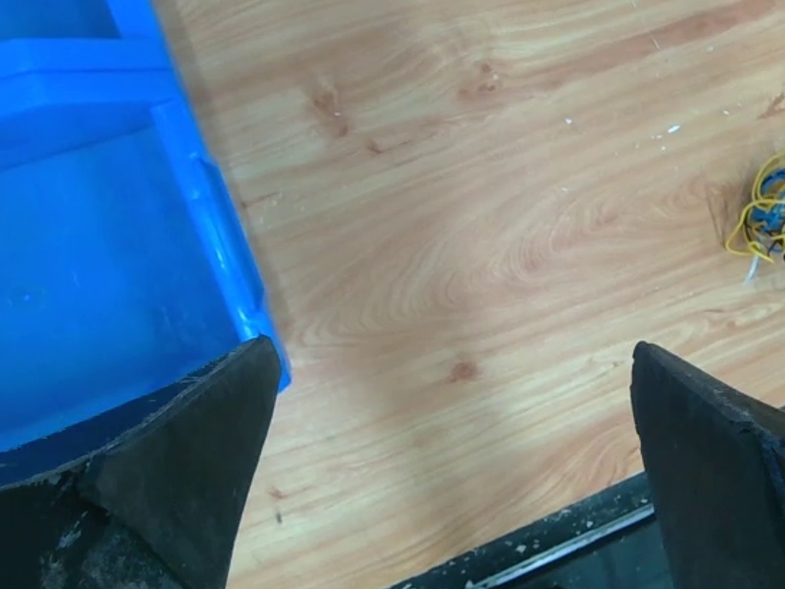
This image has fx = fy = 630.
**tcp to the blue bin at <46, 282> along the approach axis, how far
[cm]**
11.8

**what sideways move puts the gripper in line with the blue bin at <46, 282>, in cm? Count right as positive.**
-20.9

